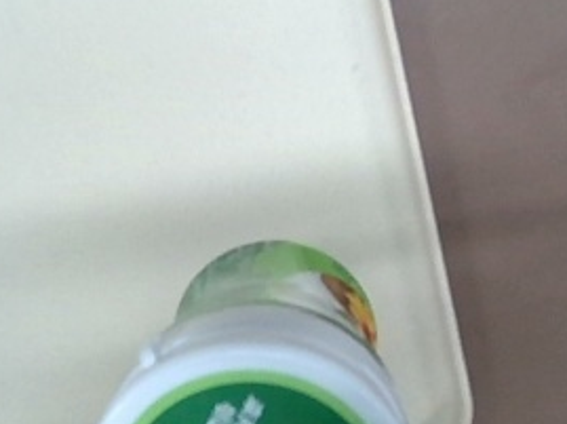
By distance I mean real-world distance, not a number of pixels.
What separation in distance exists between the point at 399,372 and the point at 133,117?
0.520 ft

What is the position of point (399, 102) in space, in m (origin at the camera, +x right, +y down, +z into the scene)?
(0.048, -0.045, 0.333)

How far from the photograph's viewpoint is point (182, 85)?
0.339 m

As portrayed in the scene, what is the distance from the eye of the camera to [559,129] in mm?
331

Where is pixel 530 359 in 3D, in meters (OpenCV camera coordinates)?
(0.108, 0.064, 0.352)

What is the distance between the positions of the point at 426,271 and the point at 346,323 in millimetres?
198

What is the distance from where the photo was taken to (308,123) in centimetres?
33.8

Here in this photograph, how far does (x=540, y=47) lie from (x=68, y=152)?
20.2 centimetres

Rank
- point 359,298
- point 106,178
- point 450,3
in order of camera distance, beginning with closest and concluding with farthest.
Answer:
1. point 359,298
2. point 450,3
3. point 106,178

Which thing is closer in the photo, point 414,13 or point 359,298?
point 359,298

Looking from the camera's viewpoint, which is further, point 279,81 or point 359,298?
point 279,81

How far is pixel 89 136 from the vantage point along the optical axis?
0.347 m

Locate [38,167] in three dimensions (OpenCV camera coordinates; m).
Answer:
(-0.104, -0.019, 0.351)

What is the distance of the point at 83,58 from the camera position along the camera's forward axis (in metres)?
0.340

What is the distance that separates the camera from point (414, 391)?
0.356 m

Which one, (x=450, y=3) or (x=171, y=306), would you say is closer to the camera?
(x=450, y=3)

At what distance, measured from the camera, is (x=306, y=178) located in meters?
0.342

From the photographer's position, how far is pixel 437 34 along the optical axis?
0.329m

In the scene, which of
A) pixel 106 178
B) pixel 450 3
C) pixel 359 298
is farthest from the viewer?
pixel 106 178

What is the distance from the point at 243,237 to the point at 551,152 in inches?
5.28

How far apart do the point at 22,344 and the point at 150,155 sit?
10.5cm

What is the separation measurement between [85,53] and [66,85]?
16 millimetres

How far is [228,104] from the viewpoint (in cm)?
33.9
